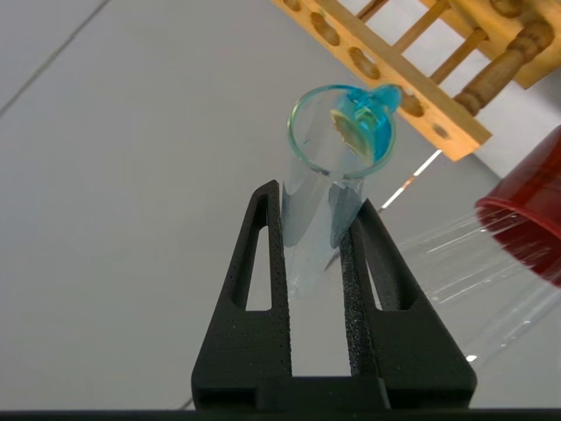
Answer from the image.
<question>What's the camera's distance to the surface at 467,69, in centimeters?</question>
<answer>Roughly 28.8 centimeters.</answer>
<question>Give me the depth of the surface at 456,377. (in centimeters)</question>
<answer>It's roughly 6.8 centimeters from the lens.</answer>
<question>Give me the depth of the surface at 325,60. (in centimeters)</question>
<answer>41.5 centimeters or so.</answer>
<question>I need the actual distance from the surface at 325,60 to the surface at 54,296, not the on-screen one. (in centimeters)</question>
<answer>Roughly 40.9 centimeters in a straight line.</answer>
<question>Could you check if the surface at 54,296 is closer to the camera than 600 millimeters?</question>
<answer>Yes</answer>
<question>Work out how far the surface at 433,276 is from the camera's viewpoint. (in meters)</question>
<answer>Approximately 0.395 meters.</answer>
